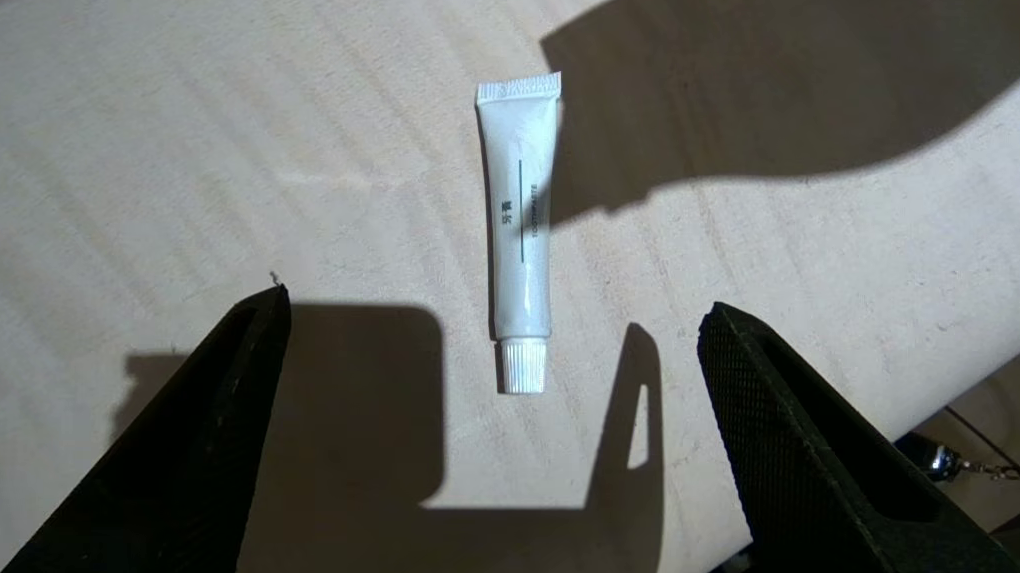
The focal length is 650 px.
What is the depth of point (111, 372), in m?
0.132
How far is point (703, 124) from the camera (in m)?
0.155
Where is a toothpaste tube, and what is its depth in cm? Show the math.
Pixel: (520, 236)
Opposite edges: (519, 79), (519, 393)
Size in the image = 393 - 79 = 314 px
Real size ~ 7.1 cm
Distance = focal length * real size / size in the image = 650 * 7.1 / 314 = 14.7 cm
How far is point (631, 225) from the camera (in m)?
0.151
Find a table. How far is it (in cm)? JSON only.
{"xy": [54, 166], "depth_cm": 13.1}
